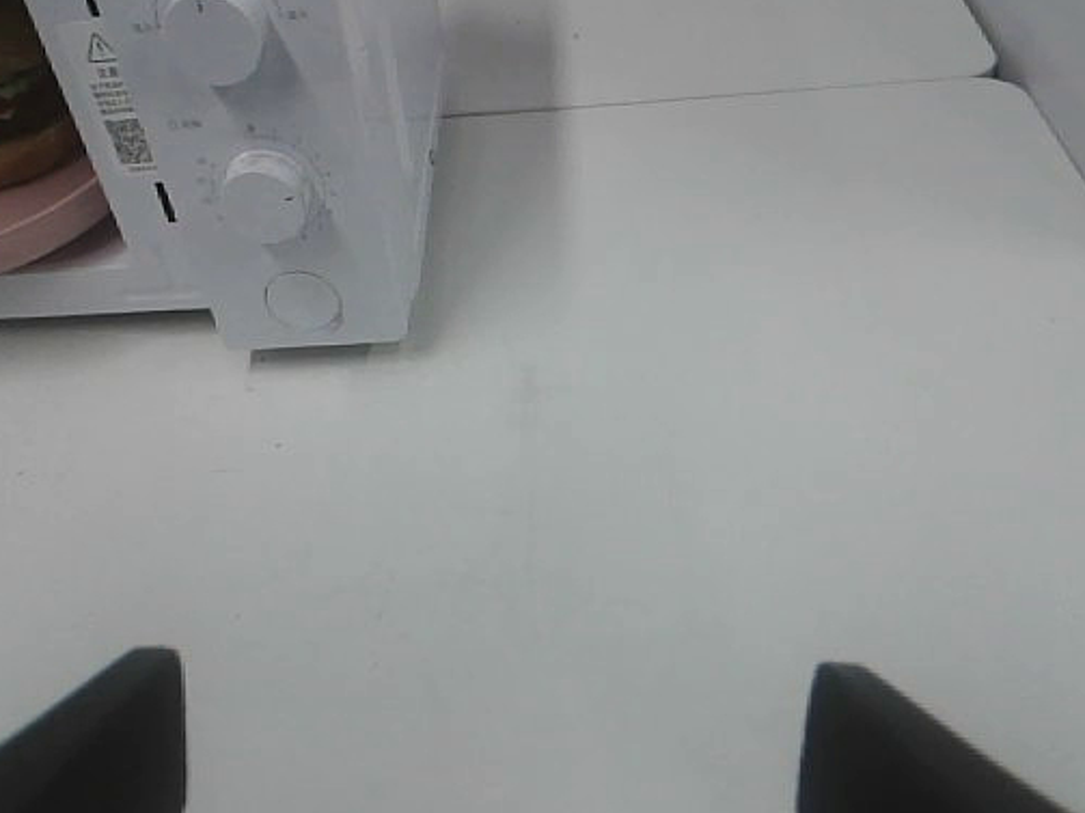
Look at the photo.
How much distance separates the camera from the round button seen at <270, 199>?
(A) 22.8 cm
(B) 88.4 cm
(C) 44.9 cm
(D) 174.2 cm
(C) 44.9 cm
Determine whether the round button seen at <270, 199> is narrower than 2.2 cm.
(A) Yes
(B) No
(B) No
